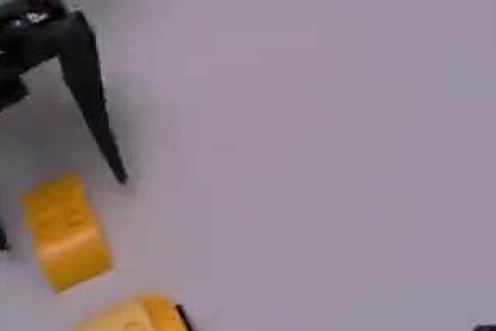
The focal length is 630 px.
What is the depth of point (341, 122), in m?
0.342
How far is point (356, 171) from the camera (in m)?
0.321
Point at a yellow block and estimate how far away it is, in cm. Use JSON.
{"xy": [72, 255], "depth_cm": 30.4}
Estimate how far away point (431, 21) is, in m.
0.375
